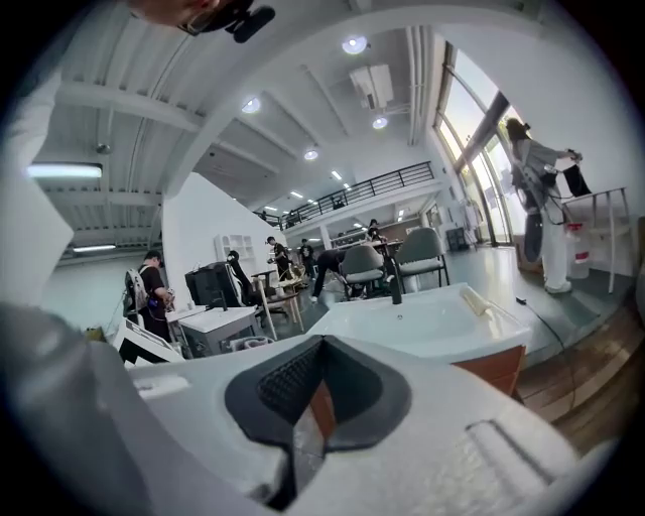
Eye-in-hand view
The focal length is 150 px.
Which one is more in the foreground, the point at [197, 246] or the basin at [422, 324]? basin at [422, 324]
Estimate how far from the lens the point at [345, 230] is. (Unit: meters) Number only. 6.738
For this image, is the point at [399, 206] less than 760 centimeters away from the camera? Yes.
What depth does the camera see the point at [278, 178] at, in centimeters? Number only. 570.7
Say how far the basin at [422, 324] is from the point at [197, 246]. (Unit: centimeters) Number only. 372.1
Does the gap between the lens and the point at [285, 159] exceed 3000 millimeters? Yes.
